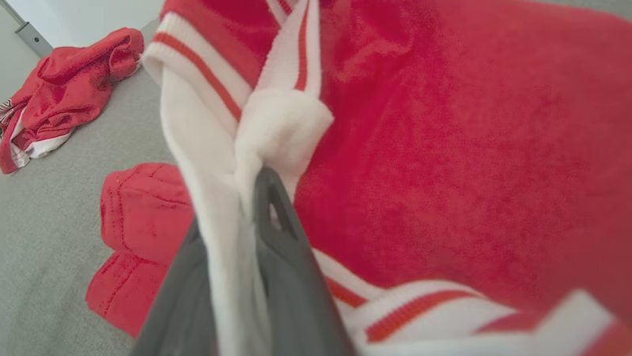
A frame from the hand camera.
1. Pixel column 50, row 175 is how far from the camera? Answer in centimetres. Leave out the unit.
35.5
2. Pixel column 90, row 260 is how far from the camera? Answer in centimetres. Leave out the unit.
25.9
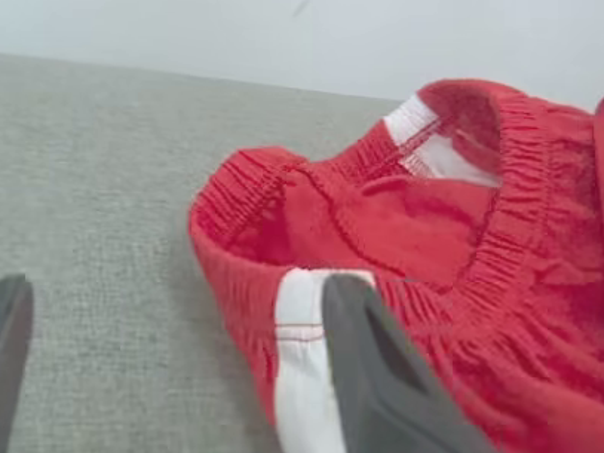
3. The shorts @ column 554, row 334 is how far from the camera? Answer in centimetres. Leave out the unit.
22.1
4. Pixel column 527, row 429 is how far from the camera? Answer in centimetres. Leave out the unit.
18.1
